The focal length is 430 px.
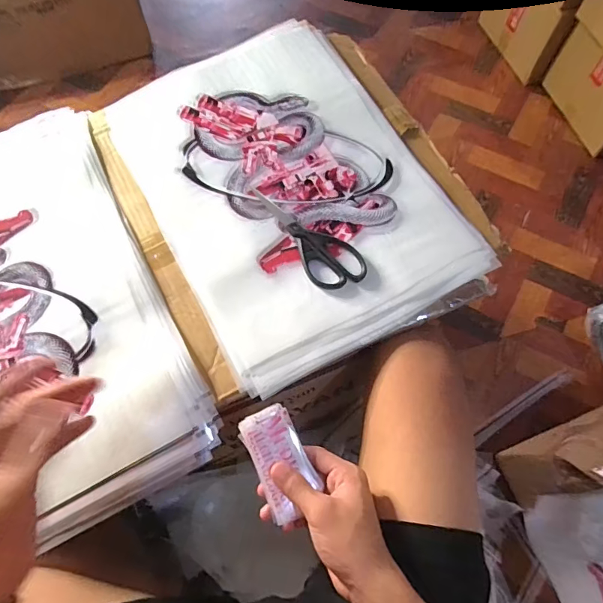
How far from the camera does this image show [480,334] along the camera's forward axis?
3.467 ft

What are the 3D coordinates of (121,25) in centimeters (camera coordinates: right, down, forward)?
(-52.9, -81.1, 126.6)

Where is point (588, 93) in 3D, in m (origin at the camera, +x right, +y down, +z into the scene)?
(0.808, -0.586, 1.211)

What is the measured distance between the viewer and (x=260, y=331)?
506 mm

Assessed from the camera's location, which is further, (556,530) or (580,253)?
(580,253)

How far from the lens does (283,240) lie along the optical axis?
0.55m

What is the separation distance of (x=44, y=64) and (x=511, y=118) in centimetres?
140.5

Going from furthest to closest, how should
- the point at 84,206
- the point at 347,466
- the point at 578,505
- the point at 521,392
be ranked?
the point at 521,392 > the point at 578,505 > the point at 84,206 > the point at 347,466

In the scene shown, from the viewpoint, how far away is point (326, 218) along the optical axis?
56.3cm

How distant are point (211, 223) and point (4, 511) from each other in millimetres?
382

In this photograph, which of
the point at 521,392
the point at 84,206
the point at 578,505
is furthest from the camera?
the point at 521,392

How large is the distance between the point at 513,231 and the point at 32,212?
1111mm

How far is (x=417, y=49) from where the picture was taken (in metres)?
1.40

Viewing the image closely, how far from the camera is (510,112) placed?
4.296ft

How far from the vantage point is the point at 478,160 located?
1248 millimetres

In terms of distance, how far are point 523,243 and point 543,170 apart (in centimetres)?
25.3

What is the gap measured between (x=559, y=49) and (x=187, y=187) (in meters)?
1.26

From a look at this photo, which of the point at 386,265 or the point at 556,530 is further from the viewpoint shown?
the point at 556,530

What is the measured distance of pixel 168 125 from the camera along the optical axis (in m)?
0.62

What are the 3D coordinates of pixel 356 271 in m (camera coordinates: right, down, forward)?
(0.067, -0.036, 0.525)

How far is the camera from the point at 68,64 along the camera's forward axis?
1295 mm

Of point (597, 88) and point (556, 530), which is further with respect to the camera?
point (597, 88)

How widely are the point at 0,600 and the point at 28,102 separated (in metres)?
1.50
